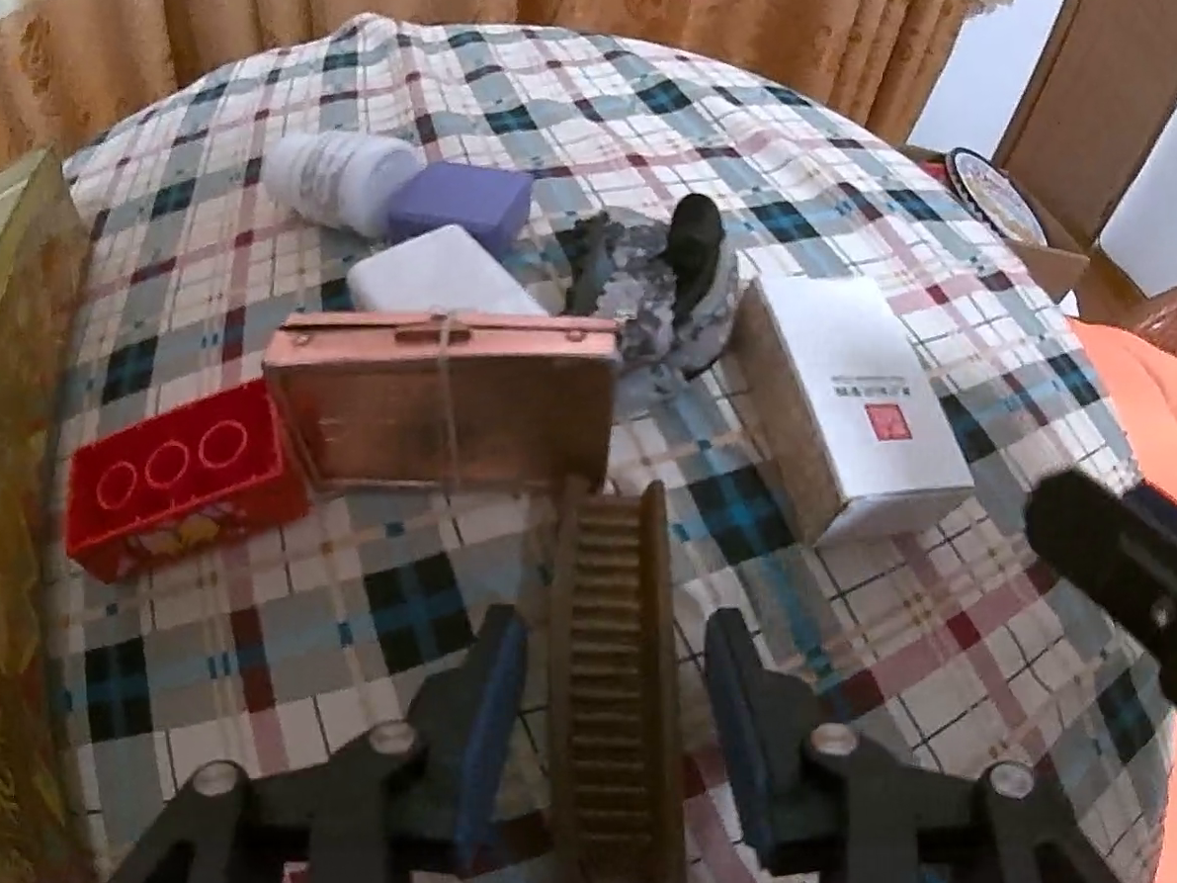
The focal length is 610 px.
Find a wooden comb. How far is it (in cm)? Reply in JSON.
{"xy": [621, 688], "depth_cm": 10.7}
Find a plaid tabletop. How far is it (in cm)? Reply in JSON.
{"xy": [878, 639], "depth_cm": 13.4}
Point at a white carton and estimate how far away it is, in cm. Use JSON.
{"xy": [868, 401], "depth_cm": 14.1}
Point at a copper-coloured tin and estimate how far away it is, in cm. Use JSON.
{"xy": [453, 401], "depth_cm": 12.0}
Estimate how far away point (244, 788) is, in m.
0.061
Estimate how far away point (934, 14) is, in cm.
51.4
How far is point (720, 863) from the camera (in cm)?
10.3
